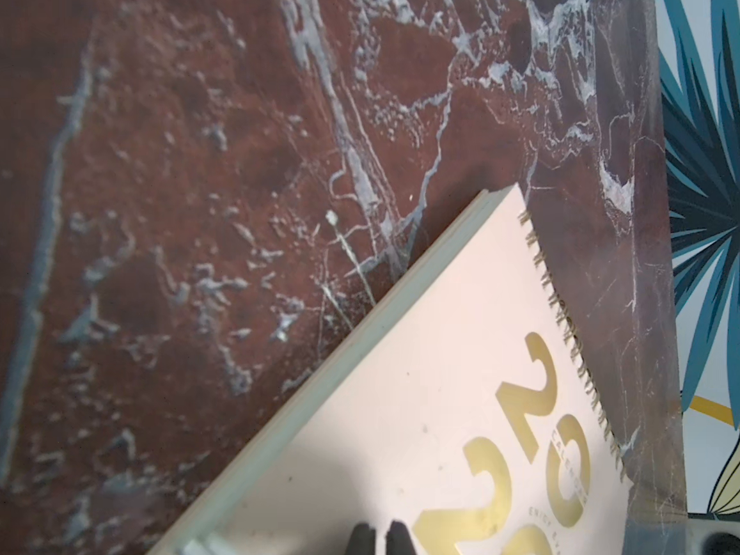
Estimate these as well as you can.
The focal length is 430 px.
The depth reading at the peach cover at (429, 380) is 11.9 cm.
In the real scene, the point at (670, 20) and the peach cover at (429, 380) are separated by 44.8 cm, point to point.
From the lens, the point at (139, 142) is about 8.1 cm away.
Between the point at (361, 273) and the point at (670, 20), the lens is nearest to the point at (361, 273).
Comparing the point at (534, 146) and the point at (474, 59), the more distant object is the point at (534, 146).
